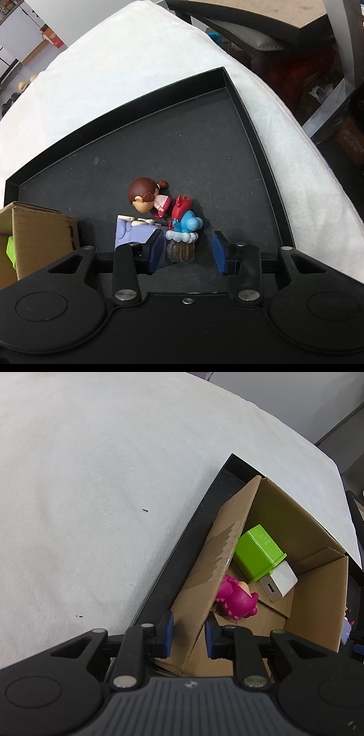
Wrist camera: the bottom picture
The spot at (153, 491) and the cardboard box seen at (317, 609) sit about 9.1 inches from each other.
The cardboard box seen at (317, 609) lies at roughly 8.0 inches from the camera.
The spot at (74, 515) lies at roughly 7.9 inches from the camera.
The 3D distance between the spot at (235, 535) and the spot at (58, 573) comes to 6.1 inches.
